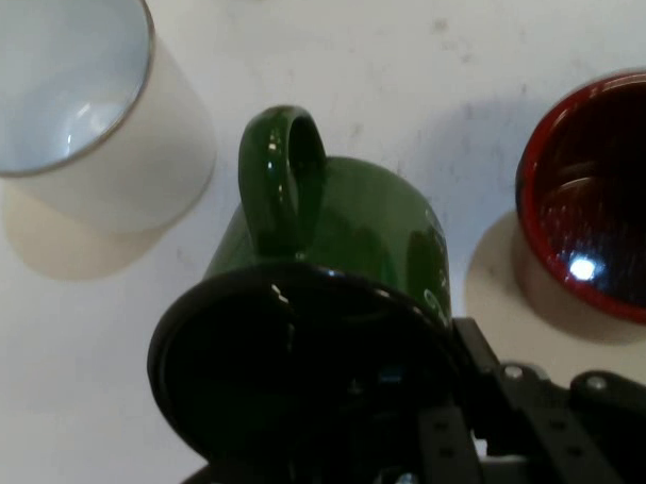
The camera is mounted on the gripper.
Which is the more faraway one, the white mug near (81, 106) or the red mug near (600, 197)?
white mug
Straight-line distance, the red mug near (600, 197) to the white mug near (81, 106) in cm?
28.3
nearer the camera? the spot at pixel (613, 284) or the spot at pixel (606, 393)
spot at pixel (606, 393)
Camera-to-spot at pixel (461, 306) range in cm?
31.1
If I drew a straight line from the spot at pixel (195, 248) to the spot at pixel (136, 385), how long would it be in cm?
7.7
